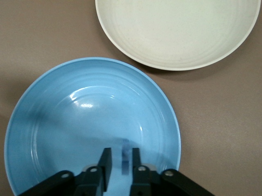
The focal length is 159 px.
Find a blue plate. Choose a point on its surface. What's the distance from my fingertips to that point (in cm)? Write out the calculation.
Where the fingertips would meet: at (121, 156), depth ≈ 16.4 cm
Blue plate: at (61, 122), depth ≈ 20.2 cm
Forward = object depth − fingertip depth = 20.2 − 16.4 = 3.8 cm
Right of the fingertips ≈ -7.9 cm
Down from the fingertips ≈ -2.9 cm
Straight-line distance = √(forward² + right² + down²) = √(3.8² + (-7.9)² + (-2.9)²) = 9.2 cm
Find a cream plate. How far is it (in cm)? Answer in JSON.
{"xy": [176, 37], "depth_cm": 20.9}
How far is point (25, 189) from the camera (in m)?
0.178
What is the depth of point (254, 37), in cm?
20.7
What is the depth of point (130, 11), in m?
0.217
